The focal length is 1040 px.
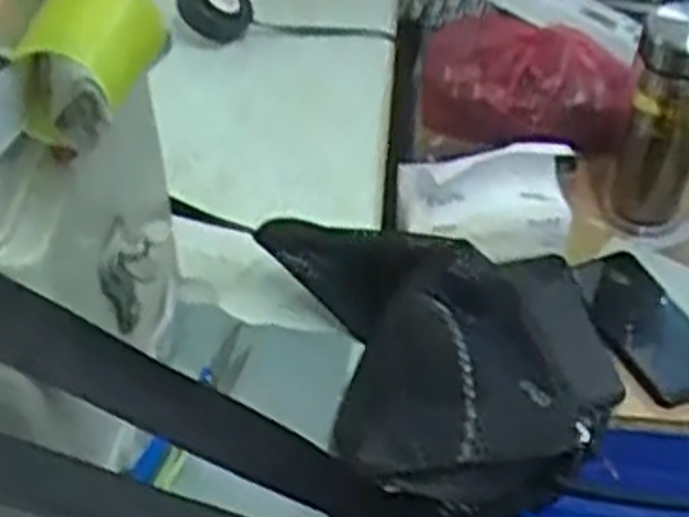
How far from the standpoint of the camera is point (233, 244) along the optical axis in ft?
1.889

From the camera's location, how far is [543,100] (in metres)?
1.076

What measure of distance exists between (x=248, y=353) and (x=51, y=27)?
0.779 feet

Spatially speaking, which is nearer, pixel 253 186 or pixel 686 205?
pixel 253 186

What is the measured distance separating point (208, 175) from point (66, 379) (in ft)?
1.011

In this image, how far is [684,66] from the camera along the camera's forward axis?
987mm

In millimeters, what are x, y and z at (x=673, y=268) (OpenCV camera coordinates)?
(295, 9, 946)

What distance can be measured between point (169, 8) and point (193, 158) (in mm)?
140

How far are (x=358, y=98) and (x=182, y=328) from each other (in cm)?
20.5

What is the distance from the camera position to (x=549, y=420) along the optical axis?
472mm

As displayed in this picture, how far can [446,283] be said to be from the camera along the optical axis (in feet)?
1.645

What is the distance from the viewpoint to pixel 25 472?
0.331m

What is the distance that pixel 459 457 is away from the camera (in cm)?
41.1

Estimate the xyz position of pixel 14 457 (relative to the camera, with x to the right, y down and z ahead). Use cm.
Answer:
(-10.5, 6.3, 33.1)

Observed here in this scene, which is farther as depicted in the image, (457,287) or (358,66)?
(358,66)

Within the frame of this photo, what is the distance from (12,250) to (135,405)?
69mm

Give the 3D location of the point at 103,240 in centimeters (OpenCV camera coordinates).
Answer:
(-9.6, -0.7, 41.5)

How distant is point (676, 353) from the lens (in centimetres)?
99.6

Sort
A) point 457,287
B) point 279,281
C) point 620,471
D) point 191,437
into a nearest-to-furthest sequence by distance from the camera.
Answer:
point 191,437, point 457,287, point 279,281, point 620,471

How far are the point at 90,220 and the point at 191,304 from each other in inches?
5.31

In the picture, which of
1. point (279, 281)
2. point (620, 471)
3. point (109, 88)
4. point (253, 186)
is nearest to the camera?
point (109, 88)

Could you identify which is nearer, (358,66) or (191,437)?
(191,437)

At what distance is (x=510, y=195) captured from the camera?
3.129 ft
